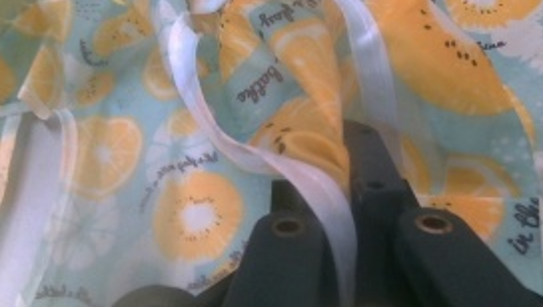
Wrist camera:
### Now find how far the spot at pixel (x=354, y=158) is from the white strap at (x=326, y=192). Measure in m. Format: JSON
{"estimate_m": 0.013}

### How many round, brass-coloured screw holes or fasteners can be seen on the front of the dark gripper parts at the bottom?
Two

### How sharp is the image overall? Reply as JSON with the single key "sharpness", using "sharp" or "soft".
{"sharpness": "soft"}

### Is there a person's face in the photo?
No, there isn't.

